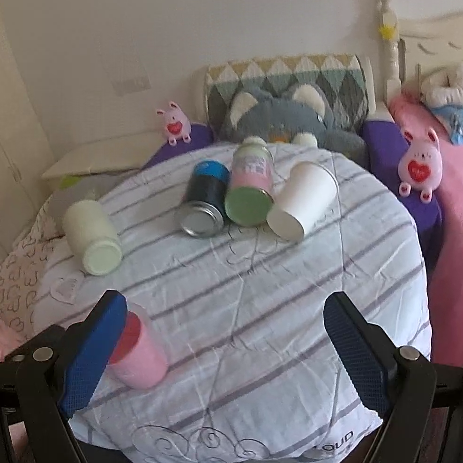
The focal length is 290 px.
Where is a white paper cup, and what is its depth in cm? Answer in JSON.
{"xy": [311, 188], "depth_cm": 33.7}
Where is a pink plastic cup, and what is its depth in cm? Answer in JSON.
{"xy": [139, 364], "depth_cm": 21.0}
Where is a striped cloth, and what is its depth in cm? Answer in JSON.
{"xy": [256, 400], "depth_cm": 20.8}
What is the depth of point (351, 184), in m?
0.42
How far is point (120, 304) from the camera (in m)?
0.11
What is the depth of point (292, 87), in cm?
97.3
